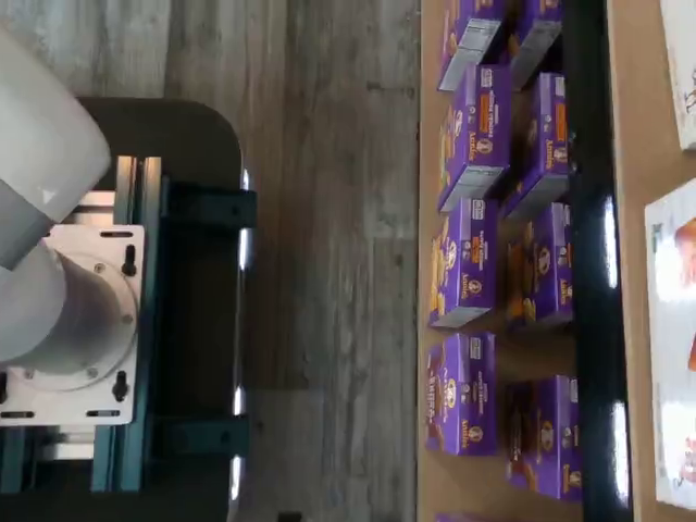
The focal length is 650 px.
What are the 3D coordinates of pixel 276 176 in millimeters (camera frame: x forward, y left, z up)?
(1097, 135, 161)

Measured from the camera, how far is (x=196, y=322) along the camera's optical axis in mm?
706

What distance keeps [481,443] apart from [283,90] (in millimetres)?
690

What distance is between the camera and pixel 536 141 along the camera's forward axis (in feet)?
2.837

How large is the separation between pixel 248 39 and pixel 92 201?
0.566 metres

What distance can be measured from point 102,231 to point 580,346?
1.523ft

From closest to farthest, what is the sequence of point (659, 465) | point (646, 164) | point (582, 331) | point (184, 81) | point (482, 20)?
point (659, 465) → point (646, 164) → point (582, 331) → point (482, 20) → point (184, 81)

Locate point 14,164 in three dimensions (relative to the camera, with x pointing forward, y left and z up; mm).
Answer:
(335, 174, 55)

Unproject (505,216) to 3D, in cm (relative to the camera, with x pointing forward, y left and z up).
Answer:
(101.8, -23.0, 8.7)

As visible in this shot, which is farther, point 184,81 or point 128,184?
point 184,81

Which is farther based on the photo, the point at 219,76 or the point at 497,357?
the point at 219,76

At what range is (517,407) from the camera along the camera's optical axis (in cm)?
91.3

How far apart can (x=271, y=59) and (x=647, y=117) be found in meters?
0.896

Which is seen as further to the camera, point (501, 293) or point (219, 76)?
point (219, 76)

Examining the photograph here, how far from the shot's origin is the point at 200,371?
69.6 cm

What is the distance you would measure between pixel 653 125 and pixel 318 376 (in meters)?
0.749

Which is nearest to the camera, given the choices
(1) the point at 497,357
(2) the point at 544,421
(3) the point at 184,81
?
(2) the point at 544,421

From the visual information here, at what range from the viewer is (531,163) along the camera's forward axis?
2.901ft

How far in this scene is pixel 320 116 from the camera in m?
1.127

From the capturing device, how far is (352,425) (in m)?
1.014

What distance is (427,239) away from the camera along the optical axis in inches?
40.03

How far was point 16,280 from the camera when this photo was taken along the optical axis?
0.390m

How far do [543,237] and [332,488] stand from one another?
484mm
